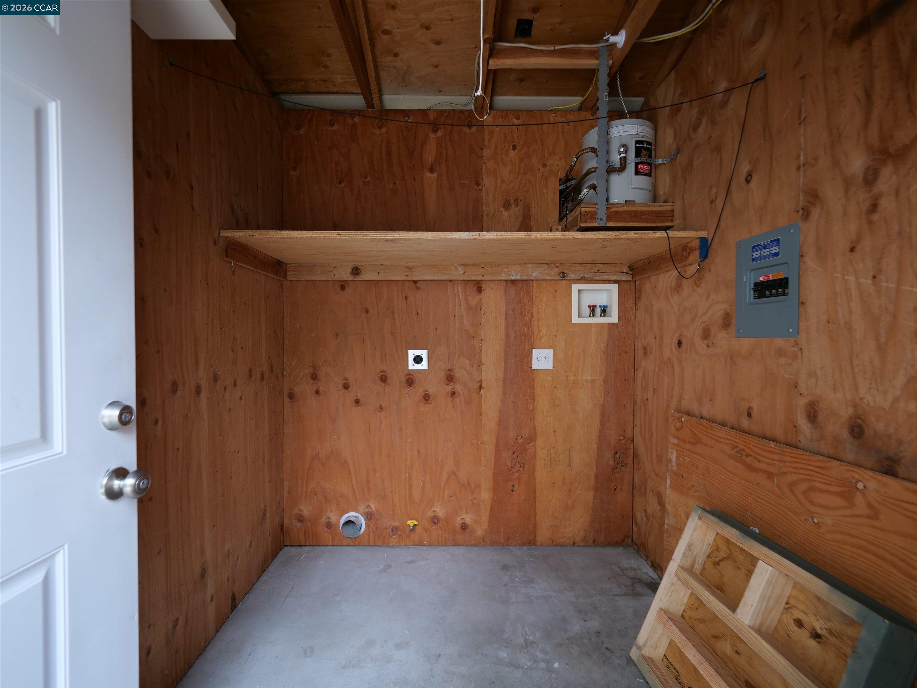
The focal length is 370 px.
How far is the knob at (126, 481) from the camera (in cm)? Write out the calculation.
Edges: (101, 483), (150, 483)
Actual size ≈ 10.2 cm
Size in the image = 150 - 101 = 49 px
Depth = focal length * actual size / size in the image = 370 * 10.2 / 49 = 77.0 cm
